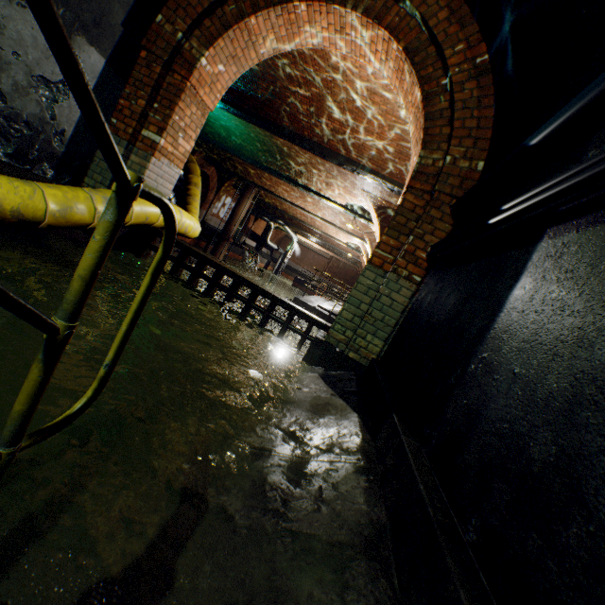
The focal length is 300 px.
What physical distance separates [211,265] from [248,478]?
326cm

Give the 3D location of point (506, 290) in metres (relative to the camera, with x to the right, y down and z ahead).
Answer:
(1.04, -0.06, 1.54)

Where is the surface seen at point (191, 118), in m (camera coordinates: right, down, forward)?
(-1.60, -2.65, 4.36)

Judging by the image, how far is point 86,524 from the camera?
991 millimetres

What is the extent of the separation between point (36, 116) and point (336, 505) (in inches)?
183

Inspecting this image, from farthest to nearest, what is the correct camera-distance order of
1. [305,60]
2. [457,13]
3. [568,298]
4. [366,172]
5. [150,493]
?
[366,172]
[305,60]
[457,13]
[150,493]
[568,298]

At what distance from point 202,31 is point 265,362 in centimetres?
427

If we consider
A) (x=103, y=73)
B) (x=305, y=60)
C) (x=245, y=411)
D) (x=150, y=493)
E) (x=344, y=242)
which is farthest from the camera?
(x=344, y=242)

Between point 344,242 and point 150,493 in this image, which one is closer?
point 150,493

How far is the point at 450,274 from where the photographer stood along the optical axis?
2.64m

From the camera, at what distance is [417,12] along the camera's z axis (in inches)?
134

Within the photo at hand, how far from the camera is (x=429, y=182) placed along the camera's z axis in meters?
3.51

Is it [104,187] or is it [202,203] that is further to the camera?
[202,203]

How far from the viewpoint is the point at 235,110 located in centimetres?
916

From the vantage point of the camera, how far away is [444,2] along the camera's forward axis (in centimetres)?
331

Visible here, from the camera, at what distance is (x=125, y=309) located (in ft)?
10.2

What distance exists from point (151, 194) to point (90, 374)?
1.50 meters

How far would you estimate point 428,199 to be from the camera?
3561 millimetres

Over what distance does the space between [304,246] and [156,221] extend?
45142 millimetres

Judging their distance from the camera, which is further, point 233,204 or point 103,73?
point 233,204

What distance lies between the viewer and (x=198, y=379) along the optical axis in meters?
2.26

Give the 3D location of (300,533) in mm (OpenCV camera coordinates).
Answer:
(-9, 860, 1125)

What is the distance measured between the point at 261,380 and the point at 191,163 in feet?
23.2
